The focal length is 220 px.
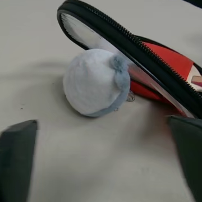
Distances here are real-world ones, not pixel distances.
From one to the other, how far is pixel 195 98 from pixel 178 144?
5.1 centimetres

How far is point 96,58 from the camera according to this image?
19.6 centimetres

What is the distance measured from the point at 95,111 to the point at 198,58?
280 millimetres

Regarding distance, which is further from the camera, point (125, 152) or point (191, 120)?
point (125, 152)

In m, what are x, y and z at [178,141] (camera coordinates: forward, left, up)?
(0.102, -0.034, -0.018)

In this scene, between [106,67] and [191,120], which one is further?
[106,67]

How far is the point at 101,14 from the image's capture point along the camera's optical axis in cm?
13.6

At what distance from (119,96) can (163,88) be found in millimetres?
64

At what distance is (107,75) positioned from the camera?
0.193 m

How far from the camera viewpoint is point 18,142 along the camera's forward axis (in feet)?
0.251

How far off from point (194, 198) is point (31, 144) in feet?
0.226

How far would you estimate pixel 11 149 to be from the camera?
70 mm

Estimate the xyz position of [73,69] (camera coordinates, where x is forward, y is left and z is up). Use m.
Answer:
(0.206, 0.026, 0.029)

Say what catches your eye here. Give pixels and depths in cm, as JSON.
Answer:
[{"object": "small pale grey ball", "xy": [96, 81], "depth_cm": 19.4}]

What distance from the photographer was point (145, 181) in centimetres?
18.7

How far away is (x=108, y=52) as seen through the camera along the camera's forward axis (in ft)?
0.662

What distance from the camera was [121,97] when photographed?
0.675ft
